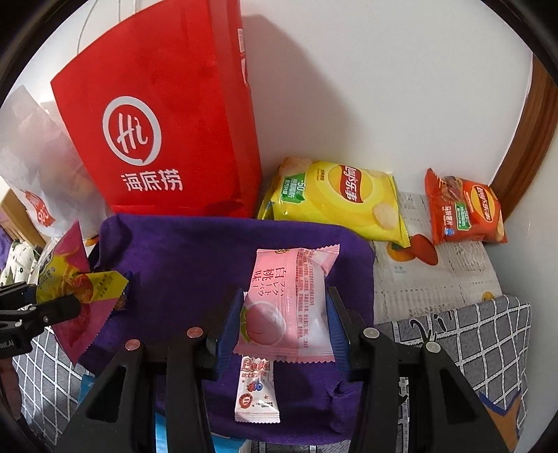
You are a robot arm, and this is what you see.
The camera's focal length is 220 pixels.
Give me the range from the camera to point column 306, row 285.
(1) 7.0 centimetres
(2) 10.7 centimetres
(2) 10.7 centimetres
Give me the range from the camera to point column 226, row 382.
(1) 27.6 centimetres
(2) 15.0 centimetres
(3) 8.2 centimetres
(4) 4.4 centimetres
(2) 15.0 centimetres
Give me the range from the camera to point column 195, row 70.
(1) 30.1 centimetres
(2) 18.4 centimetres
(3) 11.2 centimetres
(3) 11.2 centimetres
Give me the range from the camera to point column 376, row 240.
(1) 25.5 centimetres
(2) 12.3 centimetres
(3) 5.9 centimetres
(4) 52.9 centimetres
(1) 25.5 centimetres
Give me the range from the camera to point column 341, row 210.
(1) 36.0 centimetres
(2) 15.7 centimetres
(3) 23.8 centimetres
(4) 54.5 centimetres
(3) 23.8 centimetres
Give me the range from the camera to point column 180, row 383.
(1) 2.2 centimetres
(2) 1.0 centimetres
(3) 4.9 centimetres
(3) 4.9 centimetres
